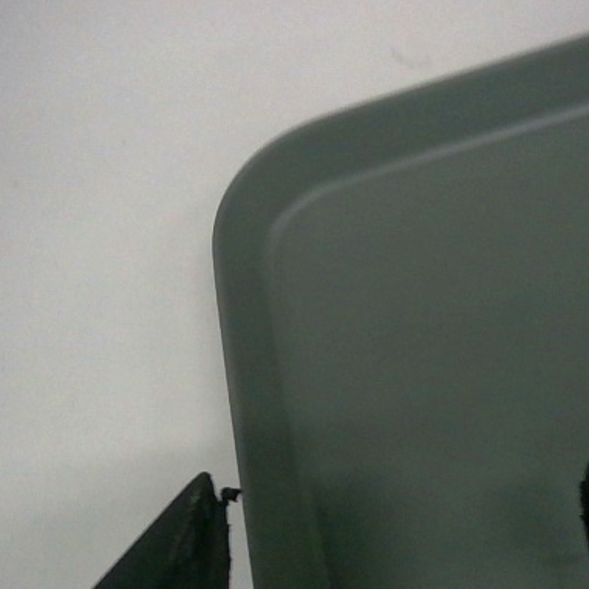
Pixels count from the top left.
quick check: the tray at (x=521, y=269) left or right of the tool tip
The tray at (x=521, y=269)? right.
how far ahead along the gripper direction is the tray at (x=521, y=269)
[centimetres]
6.8cm or so.
